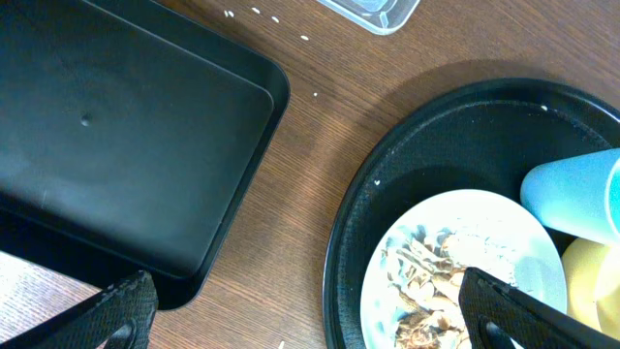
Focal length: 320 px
Which direction, left or right, aligns the end effector with the shallow black tray at pixel [142, 105]?
Should be left.
Advance the TCP 10 cm along its approach direction: would it remain short of the shallow black tray at pixel [142, 105]?
yes
Tell me the gap between the fingertips and the yellow bowl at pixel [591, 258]. Measure in cm.
Something like 29.0 cm.
In the tool frame, where vertically is the shallow black tray at pixel [142, 105] compared with the gripper's line of pointing (cm)?
Move 1.3 cm up.
